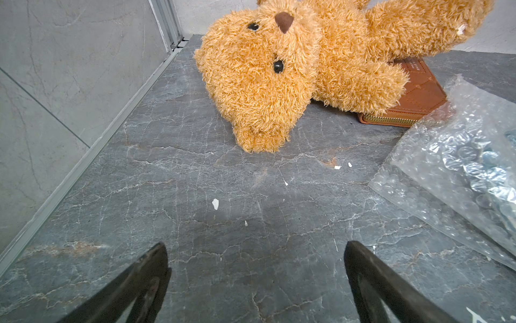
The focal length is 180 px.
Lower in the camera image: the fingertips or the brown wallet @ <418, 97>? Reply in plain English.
In the camera image, the fingertips appear lower than the brown wallet @ <418, 97>.
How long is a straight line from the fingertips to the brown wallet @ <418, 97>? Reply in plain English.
Straight-line range from the fingertips to the brown wallet @ <418, 97>: 25.3 centimeters.
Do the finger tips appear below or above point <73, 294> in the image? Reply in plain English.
In the image, the finger tips are above point <73, 294>.
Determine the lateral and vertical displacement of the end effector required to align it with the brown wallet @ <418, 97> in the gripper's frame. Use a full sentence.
The in-plane displacement from the gripper axis to the brown wallet @ <418, 97> amounts to 19.1 centimeters to the right and 5.1 centimeters up.
